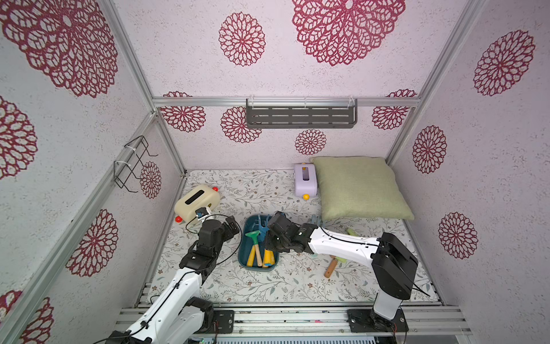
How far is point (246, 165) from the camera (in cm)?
126.3
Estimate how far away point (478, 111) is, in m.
0.708
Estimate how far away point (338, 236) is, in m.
0.558
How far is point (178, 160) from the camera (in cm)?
120.1
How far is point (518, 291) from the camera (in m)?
0.598
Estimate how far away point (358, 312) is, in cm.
77.2
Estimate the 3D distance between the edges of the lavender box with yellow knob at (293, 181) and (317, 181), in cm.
11.9
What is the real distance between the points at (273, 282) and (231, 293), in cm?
16.9
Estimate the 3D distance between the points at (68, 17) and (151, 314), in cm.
80.1
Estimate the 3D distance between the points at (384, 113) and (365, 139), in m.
0.154
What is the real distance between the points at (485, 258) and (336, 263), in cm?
47.4
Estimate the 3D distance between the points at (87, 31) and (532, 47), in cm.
124.6
